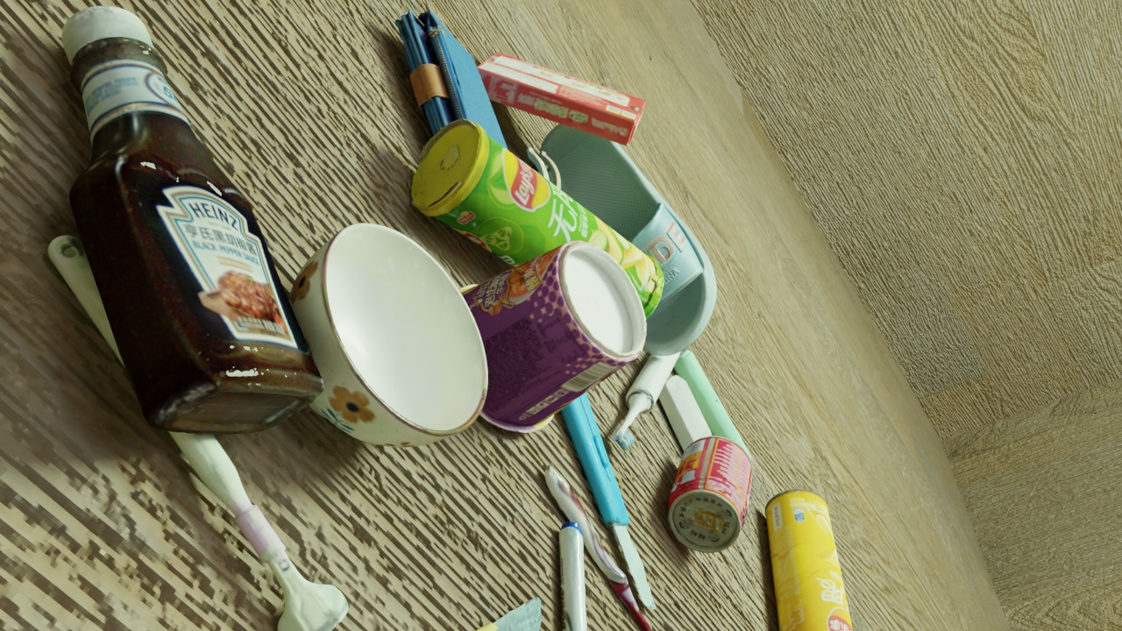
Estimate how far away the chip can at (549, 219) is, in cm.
61.2
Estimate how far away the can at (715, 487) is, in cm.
70.2
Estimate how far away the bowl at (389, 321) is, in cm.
40.3
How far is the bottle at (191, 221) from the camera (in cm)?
33.5
